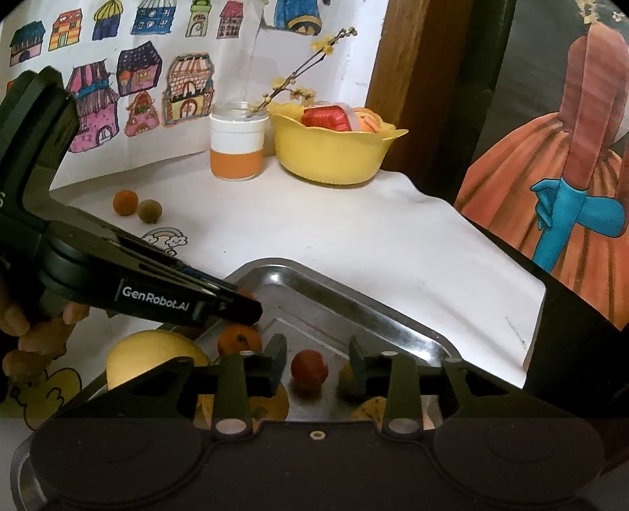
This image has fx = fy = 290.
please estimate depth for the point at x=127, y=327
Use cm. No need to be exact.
19 centimetres

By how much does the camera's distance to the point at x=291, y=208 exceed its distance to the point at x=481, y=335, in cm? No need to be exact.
12 centimetres

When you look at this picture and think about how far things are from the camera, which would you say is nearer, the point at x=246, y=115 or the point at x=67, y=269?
the point at x=67, y=269

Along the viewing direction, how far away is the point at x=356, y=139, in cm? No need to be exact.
35 centimetres

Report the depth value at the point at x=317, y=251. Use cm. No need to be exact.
30 centimetres

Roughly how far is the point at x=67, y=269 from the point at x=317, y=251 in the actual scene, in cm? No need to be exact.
25 centimetres

